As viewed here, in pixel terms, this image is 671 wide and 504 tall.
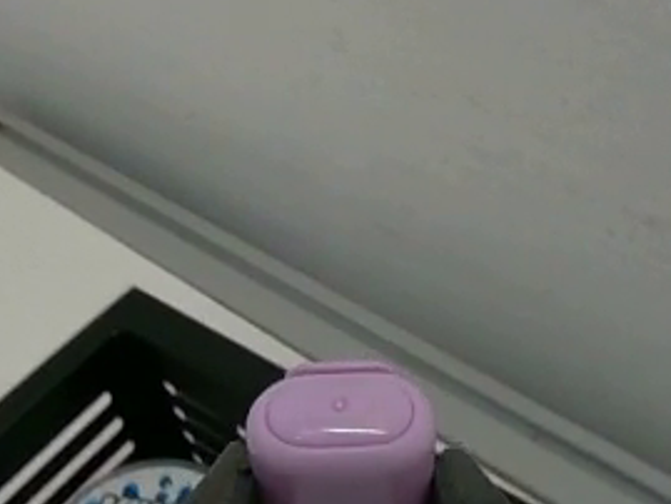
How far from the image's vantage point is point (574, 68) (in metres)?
0.35

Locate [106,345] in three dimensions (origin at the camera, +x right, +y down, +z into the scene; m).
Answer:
(-0.068, 0.028, 0.292)

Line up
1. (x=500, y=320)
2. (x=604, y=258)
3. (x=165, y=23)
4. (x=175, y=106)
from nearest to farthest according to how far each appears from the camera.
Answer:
1. (x=604, y=258)
2. (x=500, y=320)
3. (x=165, y=23)
4. (x=175, y=106)

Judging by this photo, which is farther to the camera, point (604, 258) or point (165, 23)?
point (165, 23)

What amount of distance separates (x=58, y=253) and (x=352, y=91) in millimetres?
188

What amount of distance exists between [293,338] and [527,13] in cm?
19.8

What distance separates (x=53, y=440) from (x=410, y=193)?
0.724 feet

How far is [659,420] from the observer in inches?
16.39

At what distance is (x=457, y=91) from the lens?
15.68 inches

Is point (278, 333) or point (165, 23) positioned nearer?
point (278, 333)

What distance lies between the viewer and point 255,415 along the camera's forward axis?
12.5 centimetres

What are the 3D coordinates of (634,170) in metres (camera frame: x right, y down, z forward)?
(0.109, -0.029, 0.357)

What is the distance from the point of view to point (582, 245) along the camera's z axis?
0.40 meters

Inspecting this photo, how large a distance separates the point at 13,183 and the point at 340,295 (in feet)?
0.68

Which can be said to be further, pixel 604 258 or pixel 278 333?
pixel 278 333

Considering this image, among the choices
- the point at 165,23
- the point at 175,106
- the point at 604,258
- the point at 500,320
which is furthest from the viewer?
the point at 175,106

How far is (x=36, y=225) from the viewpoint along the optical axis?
54.3cm

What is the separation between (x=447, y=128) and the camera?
1.354 feet

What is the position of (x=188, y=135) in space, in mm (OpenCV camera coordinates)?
(-82, -64, 561)

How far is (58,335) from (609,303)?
26.0 centimetres

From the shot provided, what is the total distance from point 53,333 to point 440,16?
0.788ft

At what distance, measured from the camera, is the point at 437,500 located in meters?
0.12

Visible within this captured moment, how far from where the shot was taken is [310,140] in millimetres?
486
